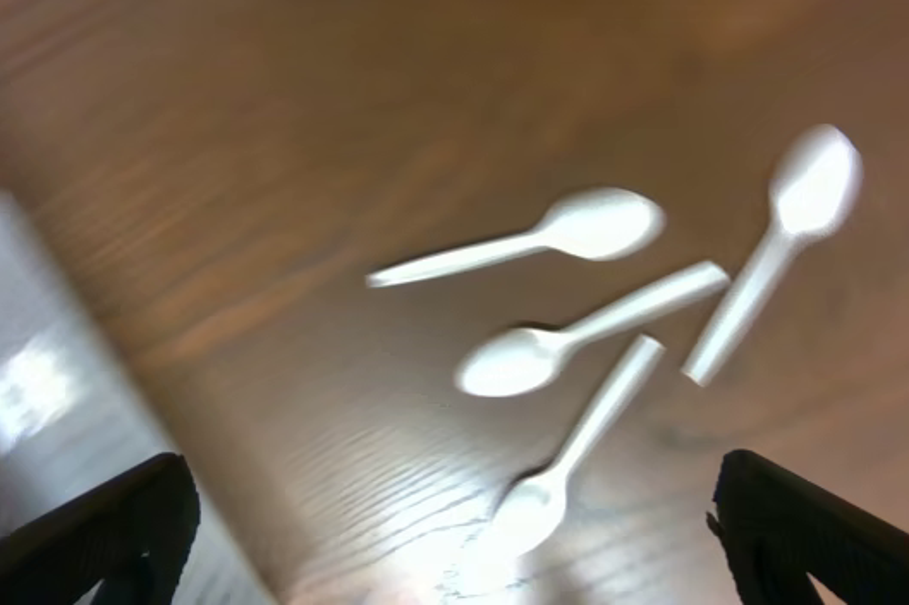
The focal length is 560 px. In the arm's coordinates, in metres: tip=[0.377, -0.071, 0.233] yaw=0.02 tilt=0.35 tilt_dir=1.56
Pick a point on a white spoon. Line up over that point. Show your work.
White spoon: at (512, 365)
Where the gripper would land: (442, 319)
Offset right in the image ≈ 0.043 m
Offset up in the image ≈ -0.029 m
Image right, in the arm's axes = (cos(yaw), sin(yaw)) = (cos(0.02), sin(0.02)) = (1.000, 0.020)
Image up, in the arm's axes = (-sin(yaw), cos(yaw)) = (-0.020, 1.000)
Move = offset right × image right + offset up × image up = 0.043 × (1.000, 0.020) + (-0.029) × (-0.020, 1.000) = (0.044, -0.028) m
New position = tip + move = (0.377, -0.071) + (0.044, -0.028) = (0.421, -0.099) m
Length of the move = √(0.044² + (-0.028)²) = 0.052 m
Lined up to begin with (within 0.02 m)? 0.052 ≥ 0.02, so no
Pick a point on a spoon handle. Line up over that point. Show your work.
Spoon handle: at (631, 372)
Where the gripper would land: (442, 319)
Offset right in the image ≈ 0.117 m
Offset up in the image ≈ -0.032 m
Image right, in the arm's axes = (cos(yaw), sin(yaw)) = (cos(0.02), sin(0.02)) = (1.000, 0.020)
Image up, in the arm's axes = (-sin(yaw), cos(yaw)) = (-0.020, 1.000)
Move = offset right × image right + offset up × image up = 0.117 × (1.000, 0.020) + (-0.032) × (-0.020, 1.000) = (0.118, -0.030) m
New position = tip + move = (0.377, -0.071) + (0.118, -0.030) = (0.495, -0.101) m
Length of the move = √(0.118² + (-0.030)²) = 0.122 m
Lined up to begin with (within 0.02 m)? 0.122 ≥ 0.02, so no
